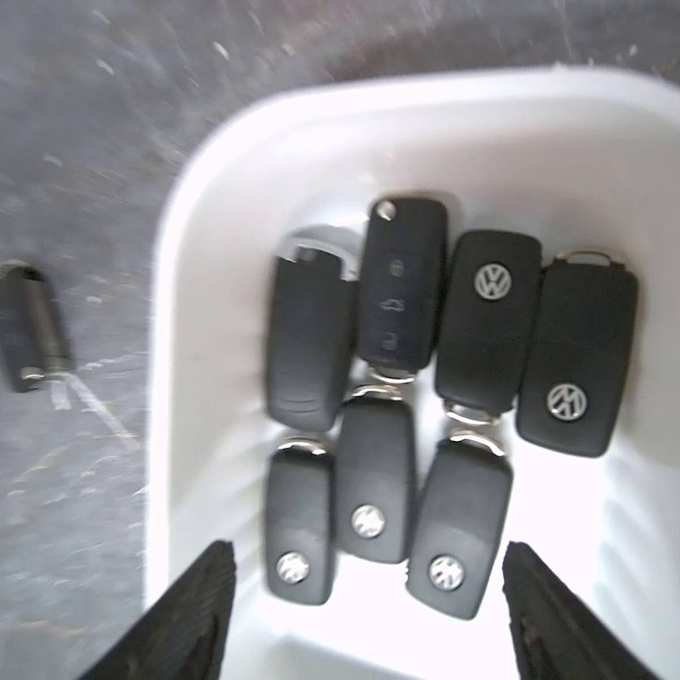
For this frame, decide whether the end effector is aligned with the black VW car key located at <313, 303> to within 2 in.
Yes.
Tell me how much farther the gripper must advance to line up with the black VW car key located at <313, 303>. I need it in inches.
3.3 in.
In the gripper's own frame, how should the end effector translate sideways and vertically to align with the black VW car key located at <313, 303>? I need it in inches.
1.0 in to the left, 1.2 in up.
